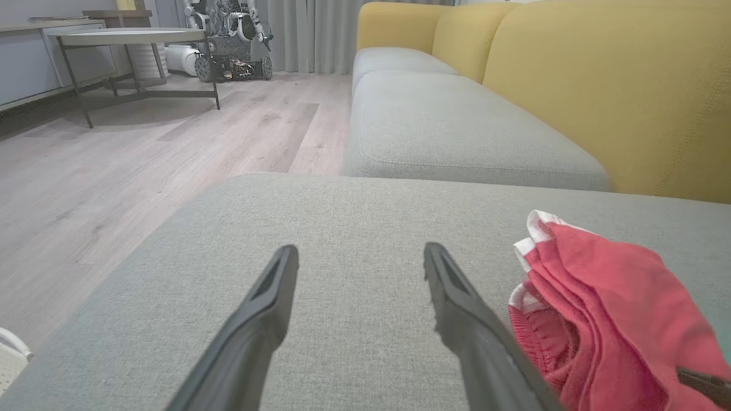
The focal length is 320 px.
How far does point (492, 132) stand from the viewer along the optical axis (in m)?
0.74

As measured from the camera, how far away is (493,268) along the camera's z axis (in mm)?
301

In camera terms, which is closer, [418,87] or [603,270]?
[603,270]

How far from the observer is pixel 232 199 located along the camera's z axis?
42.1cm

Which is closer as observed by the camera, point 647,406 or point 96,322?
point 647,406

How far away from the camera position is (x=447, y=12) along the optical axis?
2.39m

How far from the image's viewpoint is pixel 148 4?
3.15 metres

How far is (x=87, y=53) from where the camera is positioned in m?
2.00

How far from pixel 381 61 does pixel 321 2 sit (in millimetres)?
1957

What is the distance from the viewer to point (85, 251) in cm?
85.1

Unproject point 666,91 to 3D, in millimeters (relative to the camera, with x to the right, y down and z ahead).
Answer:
(583, -223, 614)

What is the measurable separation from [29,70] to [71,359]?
2.30m

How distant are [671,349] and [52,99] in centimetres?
323.8

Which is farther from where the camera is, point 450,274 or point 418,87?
point 418,87

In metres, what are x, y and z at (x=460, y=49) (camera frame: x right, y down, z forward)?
(0.550, -0.909, 1.907)

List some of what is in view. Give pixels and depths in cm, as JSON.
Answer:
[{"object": "garment", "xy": [600, 323], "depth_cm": 16.8}]

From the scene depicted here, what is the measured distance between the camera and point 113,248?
868 millimetres

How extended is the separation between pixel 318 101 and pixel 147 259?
2.31m
